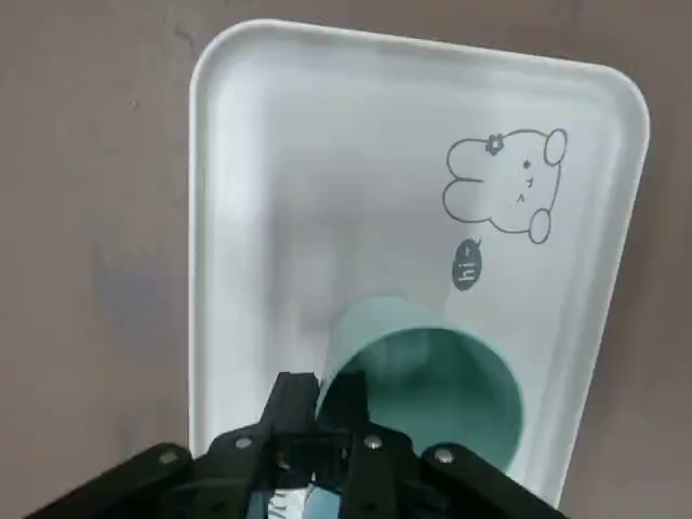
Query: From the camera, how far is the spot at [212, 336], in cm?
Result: It's about 21.6 centimetres away.
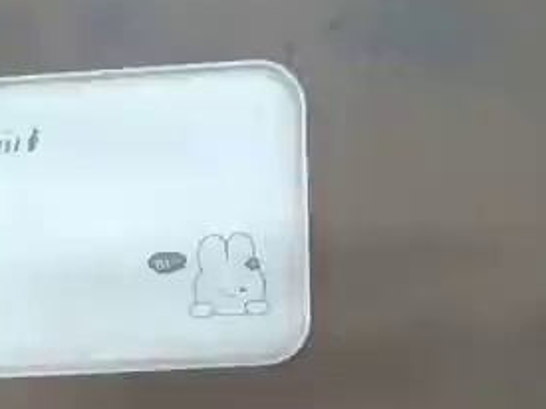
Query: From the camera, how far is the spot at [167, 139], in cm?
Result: It's about 55.6 centimetres away.
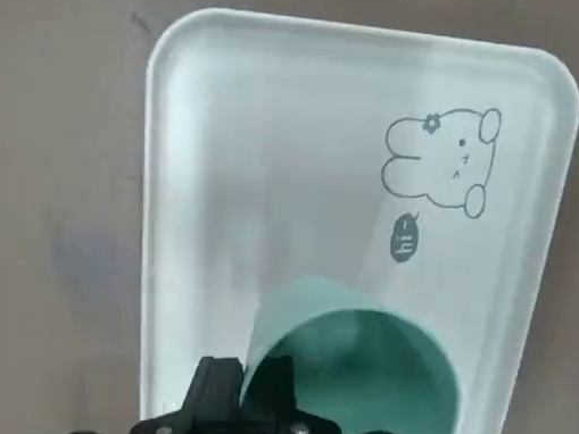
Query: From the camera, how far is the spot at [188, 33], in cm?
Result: It's about 21.2 centimetres away.
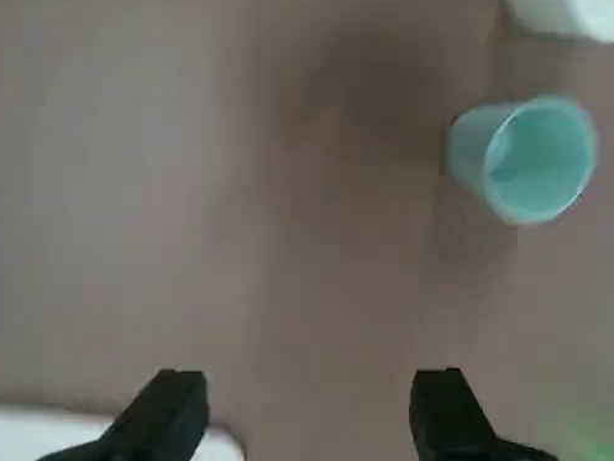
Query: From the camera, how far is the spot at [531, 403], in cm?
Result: It's about 45.3 centimetres away.
